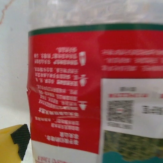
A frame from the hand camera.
When the spot at pixel (23, 128) and the spot at pixel (12, 121) are compared by distance to the camera, the closer is the spot at pixel (23, 128).
From where the picture was taken, the spot at pixel (2, 47) is about 110 millimetres away.
The spot at pixel (2, 114) has a depth from the camera of 117 millimetres.
The camera is separated from the spot at pixel (10, 104) by 115 millimetres.
The spot at pixel (2, 114) lies at a distance from the spot at pixel (10, 63) of about 44 millimetres.
Relative to the camera, the spot at pixel (17, 117) sits at a depth of 115 millimetres.
The distance from the camera to the spot at pixel (10, 63) is 110 millimetres.
